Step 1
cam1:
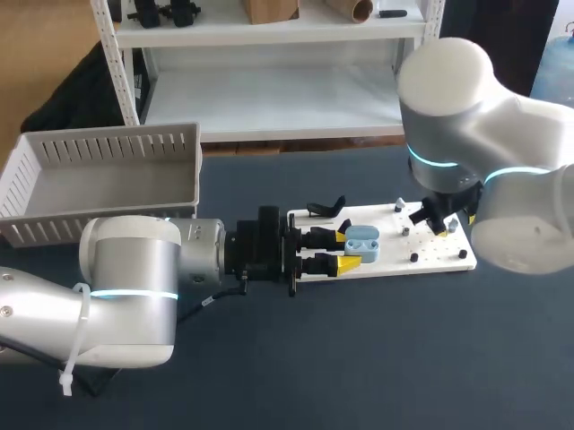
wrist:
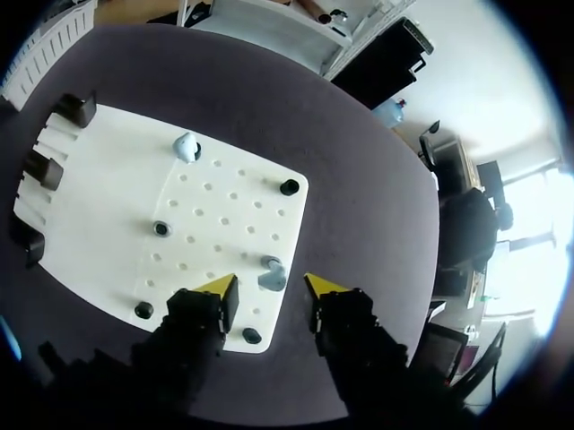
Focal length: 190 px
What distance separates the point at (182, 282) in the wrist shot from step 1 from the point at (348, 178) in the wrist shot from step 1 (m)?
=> 0.190 metres
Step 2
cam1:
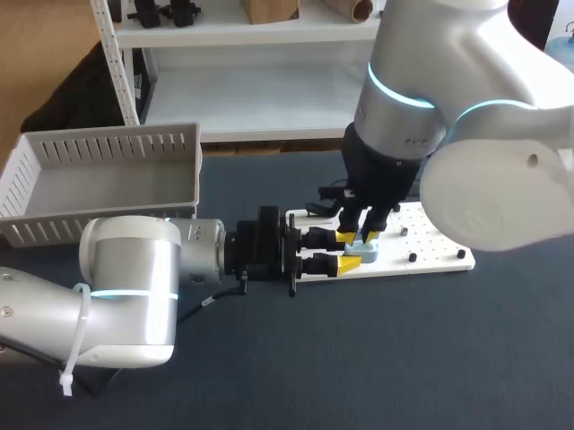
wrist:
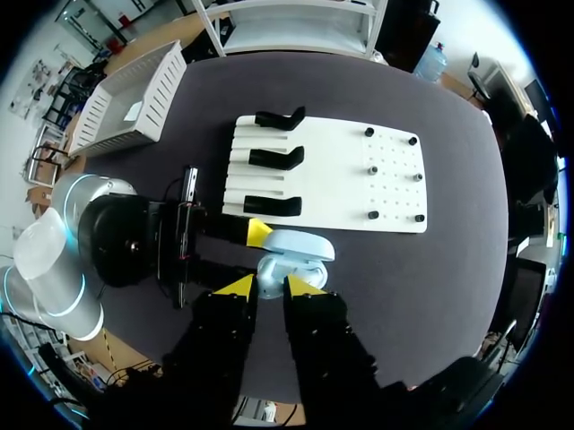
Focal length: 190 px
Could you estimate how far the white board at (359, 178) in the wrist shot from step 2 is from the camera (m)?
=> 0.235 metres
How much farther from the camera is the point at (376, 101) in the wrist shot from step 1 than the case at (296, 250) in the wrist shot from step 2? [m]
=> 1.024 metres
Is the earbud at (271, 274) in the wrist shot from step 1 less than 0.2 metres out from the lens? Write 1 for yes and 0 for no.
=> 1
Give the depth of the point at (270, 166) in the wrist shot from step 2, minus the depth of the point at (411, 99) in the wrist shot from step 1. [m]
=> -0.950 metres
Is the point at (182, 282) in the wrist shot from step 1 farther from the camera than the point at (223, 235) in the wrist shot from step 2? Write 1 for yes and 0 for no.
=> 0
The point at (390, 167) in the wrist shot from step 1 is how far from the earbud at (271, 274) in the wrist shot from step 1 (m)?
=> 0.249 metres
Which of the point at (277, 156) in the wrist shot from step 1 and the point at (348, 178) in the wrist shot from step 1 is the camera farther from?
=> The point at (348, 178) in the wrist shot from step 1
